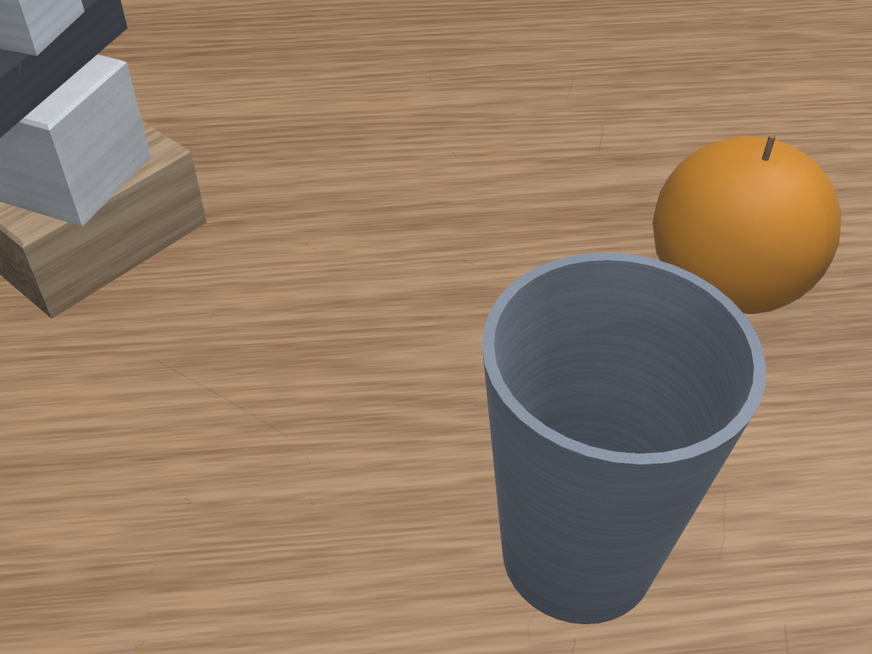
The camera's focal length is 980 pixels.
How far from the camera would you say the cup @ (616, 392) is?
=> 301 mm
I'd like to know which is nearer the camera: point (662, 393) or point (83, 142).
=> Point (662, 393)
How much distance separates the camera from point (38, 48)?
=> 330 mm
